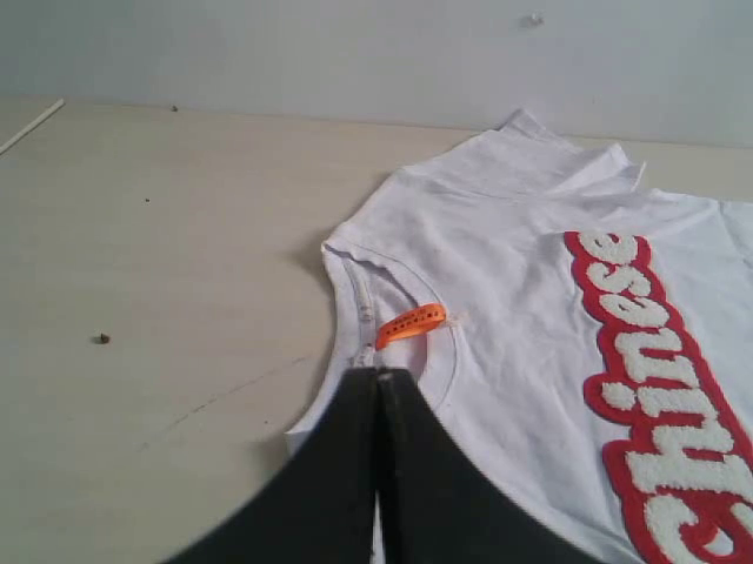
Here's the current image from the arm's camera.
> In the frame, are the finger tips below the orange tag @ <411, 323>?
Yes.
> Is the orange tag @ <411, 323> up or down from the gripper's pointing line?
Down.
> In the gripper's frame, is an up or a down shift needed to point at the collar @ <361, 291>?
Down.
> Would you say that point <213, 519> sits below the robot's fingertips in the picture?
Yes.
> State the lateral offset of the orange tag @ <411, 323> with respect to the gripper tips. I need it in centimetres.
2.2 cm to the right.
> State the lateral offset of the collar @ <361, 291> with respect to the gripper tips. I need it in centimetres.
1.1 cm to the left.
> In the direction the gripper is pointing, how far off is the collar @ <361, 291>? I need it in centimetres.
27.8 cm.
